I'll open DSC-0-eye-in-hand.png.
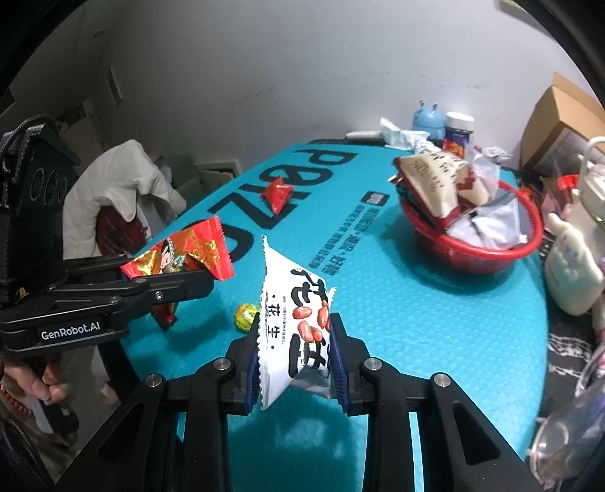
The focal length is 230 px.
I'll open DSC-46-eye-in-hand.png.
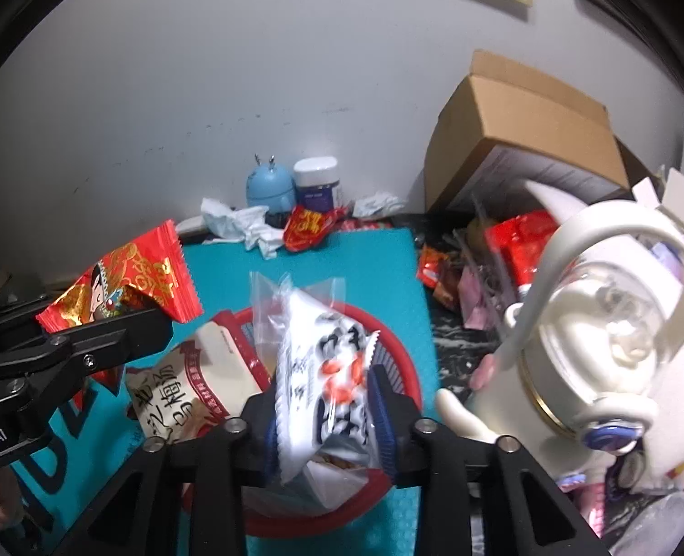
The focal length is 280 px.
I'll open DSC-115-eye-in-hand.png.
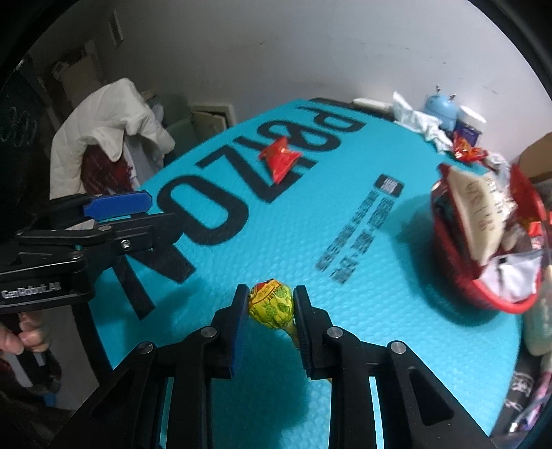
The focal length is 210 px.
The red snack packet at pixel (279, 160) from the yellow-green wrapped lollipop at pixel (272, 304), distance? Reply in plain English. Best guess: 0.217 m.
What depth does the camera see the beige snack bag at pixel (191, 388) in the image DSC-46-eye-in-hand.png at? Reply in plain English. 0.109 m from the camera.
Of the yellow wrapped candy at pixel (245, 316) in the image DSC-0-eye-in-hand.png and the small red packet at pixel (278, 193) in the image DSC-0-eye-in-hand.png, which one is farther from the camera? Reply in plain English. The small red packet is the farther one.
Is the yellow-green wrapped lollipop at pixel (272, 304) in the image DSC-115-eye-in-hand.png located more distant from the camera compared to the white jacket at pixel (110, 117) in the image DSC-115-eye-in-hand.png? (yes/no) No
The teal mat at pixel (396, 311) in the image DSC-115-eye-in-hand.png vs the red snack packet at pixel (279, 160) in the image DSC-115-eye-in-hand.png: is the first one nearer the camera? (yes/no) Yes
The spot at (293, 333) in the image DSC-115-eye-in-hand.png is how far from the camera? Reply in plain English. It's about 0.108 m away.
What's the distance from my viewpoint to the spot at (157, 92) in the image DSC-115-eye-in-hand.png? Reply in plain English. Maybe 1.121 m.
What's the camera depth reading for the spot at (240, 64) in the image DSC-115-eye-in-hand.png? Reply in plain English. Roughly 0.607 m from the viewpoint.
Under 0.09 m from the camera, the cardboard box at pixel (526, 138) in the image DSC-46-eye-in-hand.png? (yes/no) No
